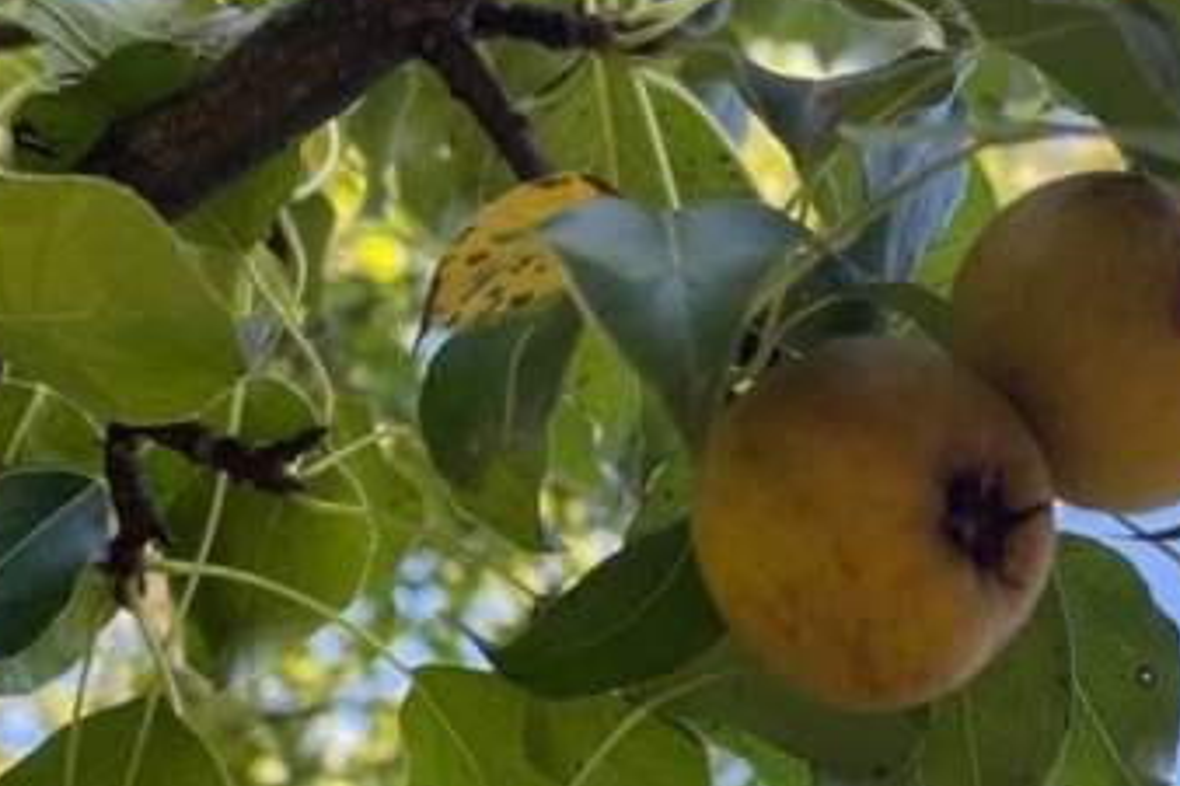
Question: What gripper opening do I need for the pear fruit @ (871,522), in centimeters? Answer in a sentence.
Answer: A gripper closing on the pear fruit @ (871,522) needs an opening of about 3.7 cm.

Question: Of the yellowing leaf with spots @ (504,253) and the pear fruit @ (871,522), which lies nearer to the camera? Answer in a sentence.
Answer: In the depth comparison of the yellowing leaf with spots @ (504,253) and the pear fruit @ (871,522), the closer one is the pear fruit.

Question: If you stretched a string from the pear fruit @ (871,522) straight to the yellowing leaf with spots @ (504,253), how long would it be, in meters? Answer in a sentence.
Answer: The estimated distance from the yellowing leaf with spots @ (504,253) to the pear fruit @ (871,522) is 0.079 m.

